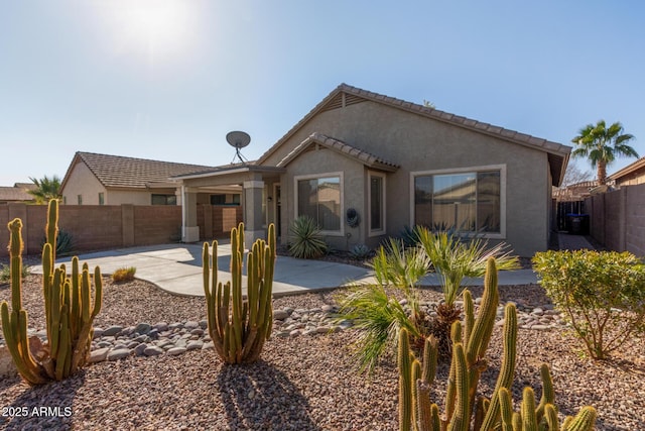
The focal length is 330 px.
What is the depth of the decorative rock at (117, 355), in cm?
424.4
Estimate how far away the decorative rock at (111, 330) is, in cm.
514.5
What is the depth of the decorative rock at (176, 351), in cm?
433.4
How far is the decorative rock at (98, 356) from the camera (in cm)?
412.7
